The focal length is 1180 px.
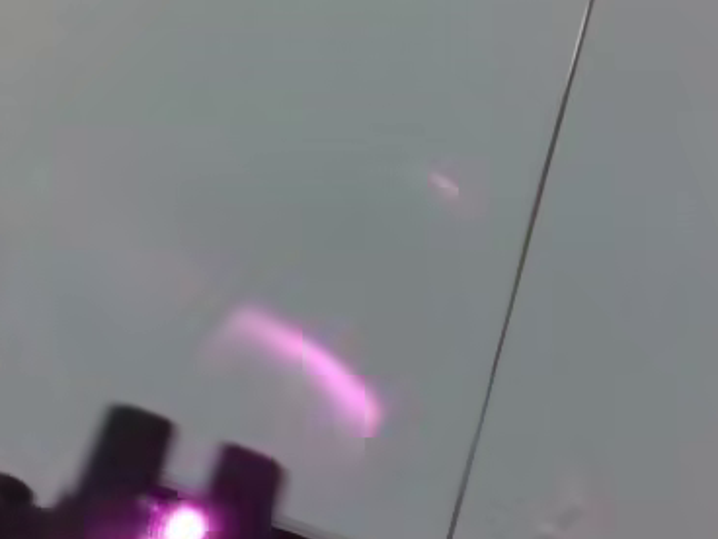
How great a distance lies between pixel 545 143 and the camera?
0.731m

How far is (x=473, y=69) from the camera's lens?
736 mm

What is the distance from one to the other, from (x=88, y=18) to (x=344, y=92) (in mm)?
160

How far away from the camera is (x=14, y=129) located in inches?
27.72

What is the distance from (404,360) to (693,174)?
8.28 inches

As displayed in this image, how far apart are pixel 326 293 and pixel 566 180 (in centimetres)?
16.1

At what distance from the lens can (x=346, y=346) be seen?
69.7 cm

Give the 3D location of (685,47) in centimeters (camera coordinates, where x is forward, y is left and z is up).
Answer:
(74.9, -20.0, 13.5)

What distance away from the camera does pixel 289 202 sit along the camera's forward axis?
0.712 metres

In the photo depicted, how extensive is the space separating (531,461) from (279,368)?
158 mm

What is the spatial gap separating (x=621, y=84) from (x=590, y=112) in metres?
0.026

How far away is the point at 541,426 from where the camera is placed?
0.697m

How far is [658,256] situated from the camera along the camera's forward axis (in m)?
0.722

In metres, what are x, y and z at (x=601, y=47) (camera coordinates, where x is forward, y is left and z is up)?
(0.743, -0.148, 0.135)

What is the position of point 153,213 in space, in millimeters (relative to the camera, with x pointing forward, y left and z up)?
(703, 123, 33)

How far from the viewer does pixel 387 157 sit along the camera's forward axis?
722 mm

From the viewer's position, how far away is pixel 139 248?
0.698 m

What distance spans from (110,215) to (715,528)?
1.314 ft
